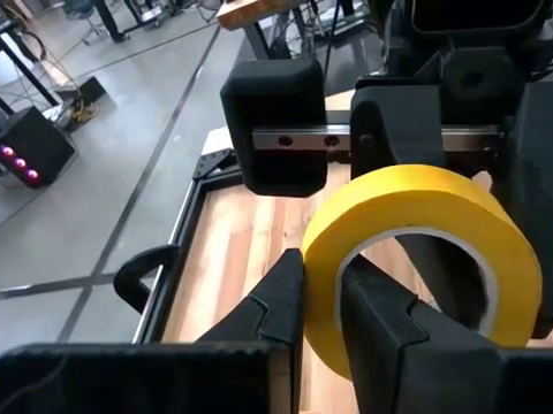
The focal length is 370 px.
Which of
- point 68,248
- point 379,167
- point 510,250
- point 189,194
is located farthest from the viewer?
point 68,248

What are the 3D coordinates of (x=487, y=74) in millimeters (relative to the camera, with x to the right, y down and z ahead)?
(78, -49, 134)

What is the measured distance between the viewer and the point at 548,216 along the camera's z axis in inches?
4.02

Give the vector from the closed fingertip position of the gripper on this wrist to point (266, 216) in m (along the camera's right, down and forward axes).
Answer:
(-0.026, -0.007, 0.393)

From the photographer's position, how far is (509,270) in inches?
3.39

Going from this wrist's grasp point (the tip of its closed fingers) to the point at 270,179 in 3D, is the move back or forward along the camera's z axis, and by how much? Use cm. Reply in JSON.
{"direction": "forward", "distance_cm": 6.8}

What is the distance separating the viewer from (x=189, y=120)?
109.16 inches

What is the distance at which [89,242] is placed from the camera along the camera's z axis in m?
2.198

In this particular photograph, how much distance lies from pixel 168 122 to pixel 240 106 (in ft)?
9.511

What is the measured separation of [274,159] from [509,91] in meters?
0.098

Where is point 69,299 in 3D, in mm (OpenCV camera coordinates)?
(-1048, 470, 1905)

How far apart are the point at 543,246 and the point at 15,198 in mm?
3669

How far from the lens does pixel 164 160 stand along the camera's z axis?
98.77 inches

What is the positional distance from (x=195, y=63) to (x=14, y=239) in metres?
2.125

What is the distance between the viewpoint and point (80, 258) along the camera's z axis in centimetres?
212.5

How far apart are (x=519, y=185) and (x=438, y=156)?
2.5cm

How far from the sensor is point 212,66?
3359 mm

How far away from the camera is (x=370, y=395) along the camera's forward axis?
0.075 meters

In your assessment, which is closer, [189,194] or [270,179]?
[270,179]

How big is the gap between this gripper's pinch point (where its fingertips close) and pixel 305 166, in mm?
75

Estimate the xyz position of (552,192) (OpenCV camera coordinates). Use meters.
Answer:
(0.079, -0.004, 0.104)

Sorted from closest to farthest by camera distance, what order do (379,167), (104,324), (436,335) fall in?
(436,335) → (379,167) → (104,324)

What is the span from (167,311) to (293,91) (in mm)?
370

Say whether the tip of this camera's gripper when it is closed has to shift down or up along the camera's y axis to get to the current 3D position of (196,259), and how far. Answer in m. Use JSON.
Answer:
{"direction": "down", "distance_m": 0.049}

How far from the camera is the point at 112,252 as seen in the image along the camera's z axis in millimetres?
2038

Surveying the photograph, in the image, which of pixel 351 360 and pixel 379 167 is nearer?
pixel 351 360

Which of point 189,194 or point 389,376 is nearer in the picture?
point 389,376
